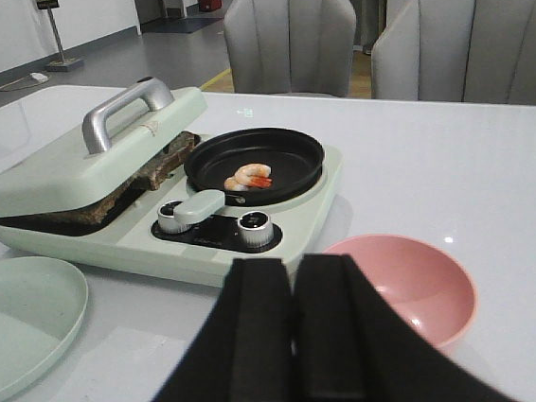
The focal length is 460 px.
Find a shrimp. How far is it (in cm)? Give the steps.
Position in the image: (251, 174)
Opposite edges: (234, 175), (268, 175)
Span in the image = 268 - 234 = 34 px
Actual span: about 3.8 cm
Distance from the camera = focal length * actual span / span in the image = 460 * 3.8 / 34 = 51.4 cm
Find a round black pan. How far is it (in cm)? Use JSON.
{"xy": [294, 155], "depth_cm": 58.9}
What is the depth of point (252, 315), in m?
0.09
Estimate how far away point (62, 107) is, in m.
0.99
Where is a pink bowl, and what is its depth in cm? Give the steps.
Position in the image: (421, 283)
Opposite edges: (365, 235), (469, 324)
Span in the image = sqrt((469 - 365)^2 + (324 - 235)^2) = 137 px
Actual span: about 11.1 cm
Distance from the camera = focal length * actual span / span in the image = 460 * 11.1 / 137 = 37.3 cm
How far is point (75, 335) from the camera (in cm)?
40.9
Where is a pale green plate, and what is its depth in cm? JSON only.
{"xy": [34, 297], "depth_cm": 46.5}
